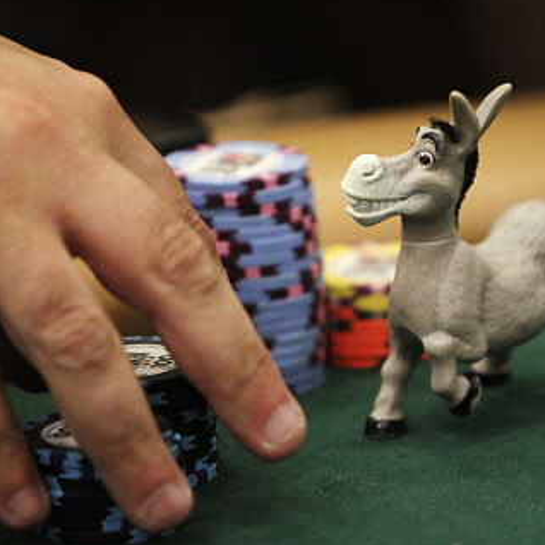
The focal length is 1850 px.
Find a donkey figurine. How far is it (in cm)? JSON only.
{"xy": [475, 276], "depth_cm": 46.5}
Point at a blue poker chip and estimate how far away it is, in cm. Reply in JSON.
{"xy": [235, 165], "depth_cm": 53.2}
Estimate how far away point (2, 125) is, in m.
0.384
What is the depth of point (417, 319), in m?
0.462
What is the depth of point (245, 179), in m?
0.514
